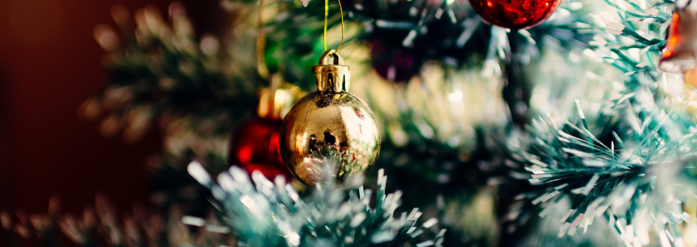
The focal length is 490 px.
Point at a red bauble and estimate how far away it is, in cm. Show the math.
Pixel: (259, 148)
Edges: (246, 123), (273, 178)
Size in pixels = sqrt((273 - 246)^2 + (178 - 123)^2) = 61 px
Real size ≈ 2.3 cm
Depth = focal length * real size / size in pixels = 490 * 2.3 / 61 = 18.5 cm
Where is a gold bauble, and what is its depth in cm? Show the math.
Pixel: (329, 129)
Edges: (325, 181), (334, 51)
Size in pixels = sqrt((334 - 325)^2 + (181 - 51)^2) = 130 px
Real size ≈ 3.6 cm
Depth = focal length * real size / size in pixels = 490 * 3.6 / 130 = 13.6 cm
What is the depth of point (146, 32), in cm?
24.4
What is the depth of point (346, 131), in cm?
13.5
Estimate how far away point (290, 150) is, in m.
0.14
